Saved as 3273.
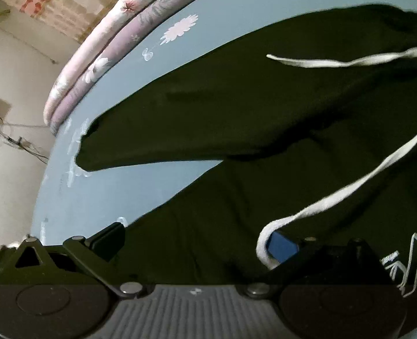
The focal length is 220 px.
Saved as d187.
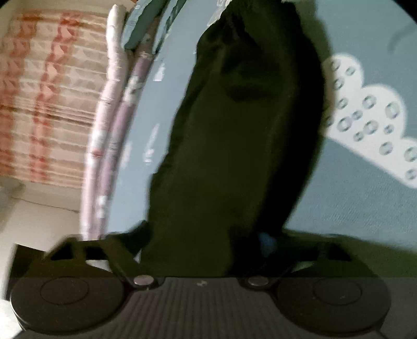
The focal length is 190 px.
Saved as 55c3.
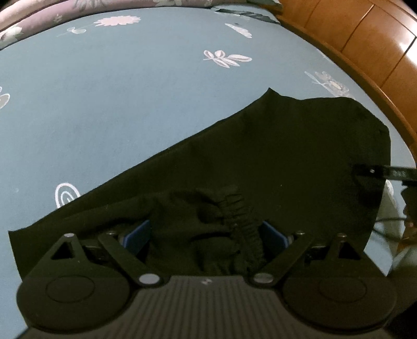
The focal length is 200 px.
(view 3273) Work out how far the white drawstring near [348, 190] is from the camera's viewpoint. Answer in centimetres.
15.4cm.
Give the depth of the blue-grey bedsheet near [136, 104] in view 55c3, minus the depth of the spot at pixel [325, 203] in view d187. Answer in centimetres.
12.0cm.
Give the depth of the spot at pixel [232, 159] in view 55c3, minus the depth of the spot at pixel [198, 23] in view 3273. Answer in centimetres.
-28.8cm.
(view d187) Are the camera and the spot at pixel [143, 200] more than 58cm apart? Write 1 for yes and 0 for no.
0
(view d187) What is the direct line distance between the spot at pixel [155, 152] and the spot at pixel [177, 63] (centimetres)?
24.7cm.
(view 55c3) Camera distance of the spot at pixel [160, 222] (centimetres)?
14.5cm.
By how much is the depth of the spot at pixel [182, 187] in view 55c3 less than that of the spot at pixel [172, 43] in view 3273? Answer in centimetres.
34.7cm.
